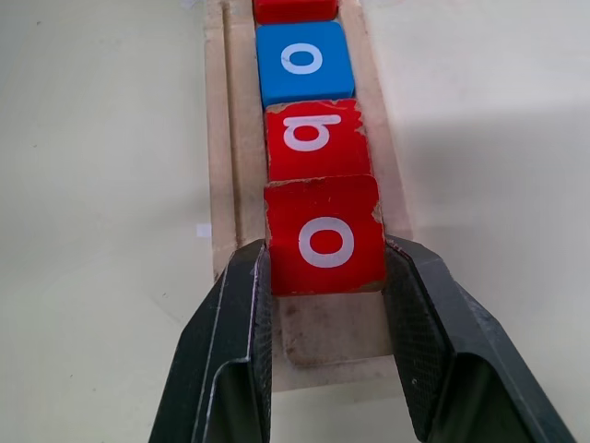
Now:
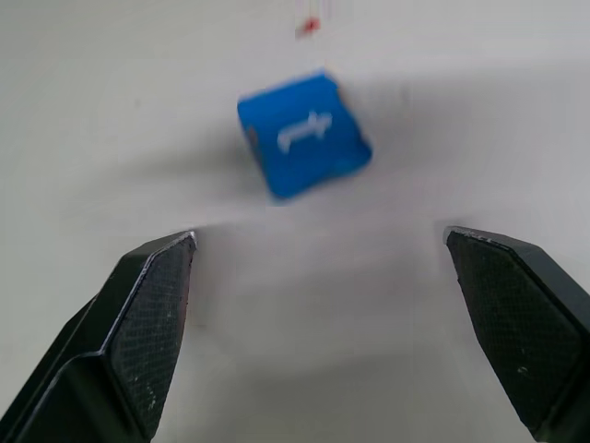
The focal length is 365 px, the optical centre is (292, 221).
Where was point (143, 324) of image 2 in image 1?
on the gripper
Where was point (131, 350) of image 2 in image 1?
on the gripper
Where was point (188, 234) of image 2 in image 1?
moved
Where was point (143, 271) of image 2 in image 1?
on the gripper
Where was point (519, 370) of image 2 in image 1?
on the gripper
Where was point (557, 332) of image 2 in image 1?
on the gripper
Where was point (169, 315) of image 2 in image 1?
on the gripper
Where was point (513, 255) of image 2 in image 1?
on the gripper
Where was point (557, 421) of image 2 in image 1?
on the gripper
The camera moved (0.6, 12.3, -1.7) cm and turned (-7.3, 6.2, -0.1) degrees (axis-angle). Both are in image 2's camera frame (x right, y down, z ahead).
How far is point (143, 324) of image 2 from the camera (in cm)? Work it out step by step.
Match in image 1: it moves with the camera, so can't triangulate
Depth ≈ 6.7 cm
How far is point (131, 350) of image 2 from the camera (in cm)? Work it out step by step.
Match in image 1: it moves with the camera, so can't triangulate
Depth ≈ 6.2 cm
